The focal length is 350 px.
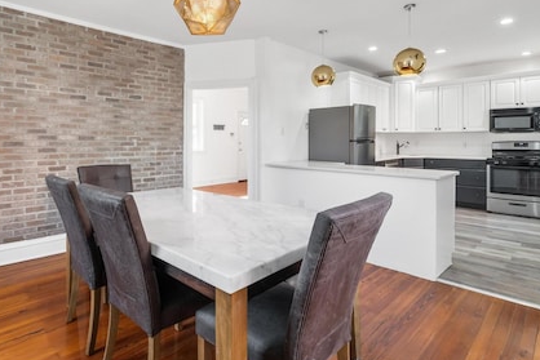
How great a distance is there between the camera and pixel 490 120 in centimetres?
594

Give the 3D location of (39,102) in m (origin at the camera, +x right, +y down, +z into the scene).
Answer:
(-2.34, -0.78, 3.27)

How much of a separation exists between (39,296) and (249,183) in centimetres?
267

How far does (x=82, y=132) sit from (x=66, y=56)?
2.69 ft

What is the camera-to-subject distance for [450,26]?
4114mm

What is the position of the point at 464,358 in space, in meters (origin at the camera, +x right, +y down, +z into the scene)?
(1.04, 0.96, 2.11)

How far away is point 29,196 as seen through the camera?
3286 mm

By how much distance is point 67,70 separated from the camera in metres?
3.45

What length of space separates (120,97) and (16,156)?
4.19ft

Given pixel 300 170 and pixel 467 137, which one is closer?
pixel 300 170

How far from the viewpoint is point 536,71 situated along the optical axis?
551cm

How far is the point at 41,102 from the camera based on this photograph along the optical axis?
3289 millimetres

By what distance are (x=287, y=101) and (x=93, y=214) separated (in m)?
3.67

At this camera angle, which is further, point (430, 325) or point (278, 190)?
point (278, 190)

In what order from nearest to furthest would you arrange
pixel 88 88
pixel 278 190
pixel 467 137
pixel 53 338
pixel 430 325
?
pixel 53 338
pixel 430 325
pixel 88 88
pixel 278 190
pixel 467 137

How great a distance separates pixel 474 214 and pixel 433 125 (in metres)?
1.68

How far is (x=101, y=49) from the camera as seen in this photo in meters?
3.70

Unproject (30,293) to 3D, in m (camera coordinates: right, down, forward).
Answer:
(-1.87, 0.88, 2.60)

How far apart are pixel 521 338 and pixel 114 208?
2.46m

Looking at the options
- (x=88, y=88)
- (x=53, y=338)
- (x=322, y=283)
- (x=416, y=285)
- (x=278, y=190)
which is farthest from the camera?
(x=278, y=190)

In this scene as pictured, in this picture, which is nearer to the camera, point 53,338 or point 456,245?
point 53,338

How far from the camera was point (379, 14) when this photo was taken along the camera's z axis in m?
3.66

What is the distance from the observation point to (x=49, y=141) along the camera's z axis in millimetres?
3379
